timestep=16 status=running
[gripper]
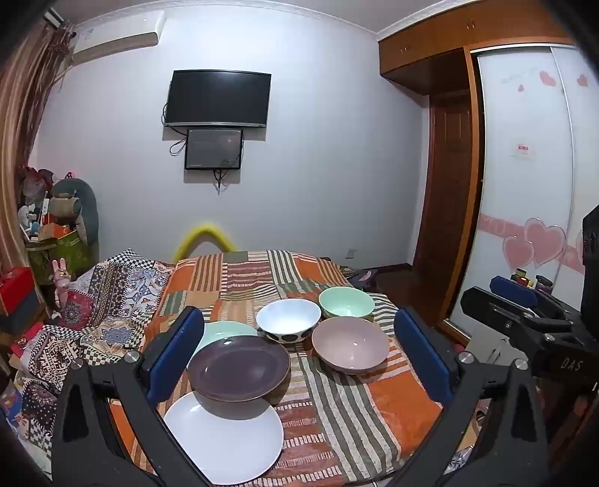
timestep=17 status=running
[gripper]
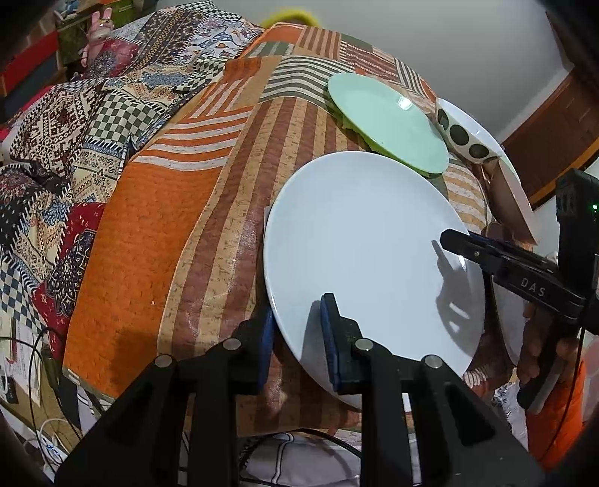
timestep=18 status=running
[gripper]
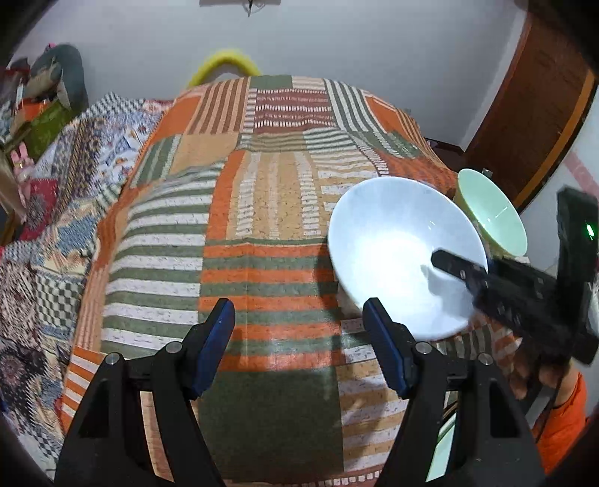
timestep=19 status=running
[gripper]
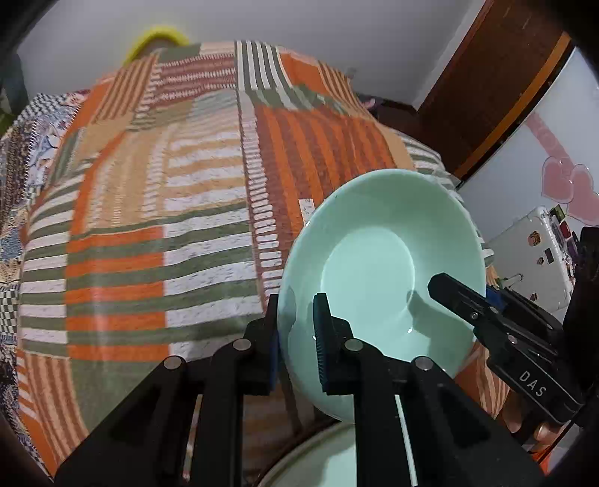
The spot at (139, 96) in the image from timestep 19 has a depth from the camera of 31.5cm.
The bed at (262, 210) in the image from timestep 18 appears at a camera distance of 22.8cm.
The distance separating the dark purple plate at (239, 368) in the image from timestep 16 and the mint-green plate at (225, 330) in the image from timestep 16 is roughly 13.0cm.
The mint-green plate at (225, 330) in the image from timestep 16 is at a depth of 48.9cm.
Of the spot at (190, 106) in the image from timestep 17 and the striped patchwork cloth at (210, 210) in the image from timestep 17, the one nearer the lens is the striped patchwork cloth at (210, 210) in the image from timestep 17.
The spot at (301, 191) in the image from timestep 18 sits 24.5cm from the camera.
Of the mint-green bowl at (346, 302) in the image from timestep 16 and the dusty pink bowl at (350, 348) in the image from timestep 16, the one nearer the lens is the dusty pink bowl.
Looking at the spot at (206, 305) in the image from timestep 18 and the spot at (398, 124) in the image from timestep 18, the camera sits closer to the spot at (206, 305) in the image from timestep 18.
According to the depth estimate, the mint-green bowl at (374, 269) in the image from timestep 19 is 15.5cm from the camera.
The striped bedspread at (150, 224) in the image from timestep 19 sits 16.8cm from the camera.
